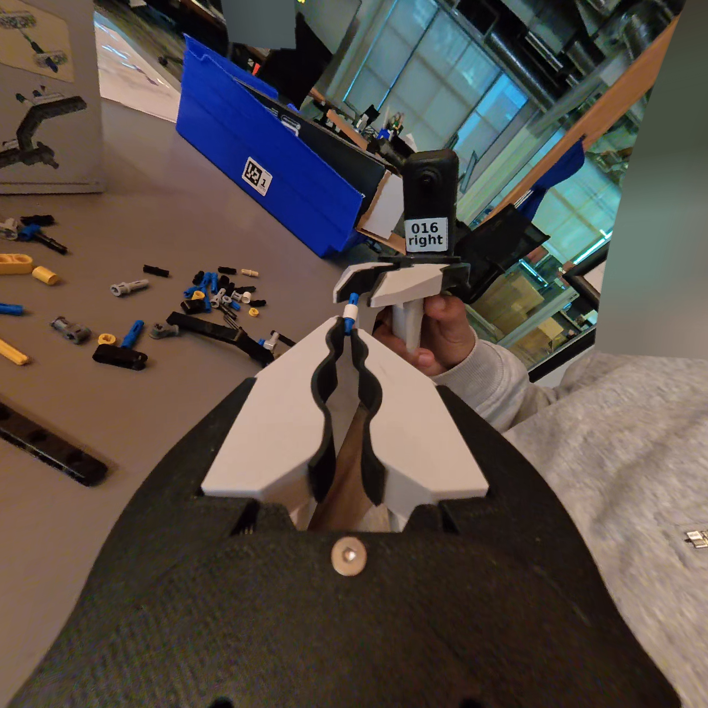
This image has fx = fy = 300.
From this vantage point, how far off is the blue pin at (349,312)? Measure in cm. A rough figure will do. 14
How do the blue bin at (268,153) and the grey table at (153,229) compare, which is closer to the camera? grey table
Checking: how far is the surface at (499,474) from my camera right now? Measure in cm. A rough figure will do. 7
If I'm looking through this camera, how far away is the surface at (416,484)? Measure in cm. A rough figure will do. 7
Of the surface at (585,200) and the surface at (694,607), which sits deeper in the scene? surface at (585,200)
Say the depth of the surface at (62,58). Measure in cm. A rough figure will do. 19
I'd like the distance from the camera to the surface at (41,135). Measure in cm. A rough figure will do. 19
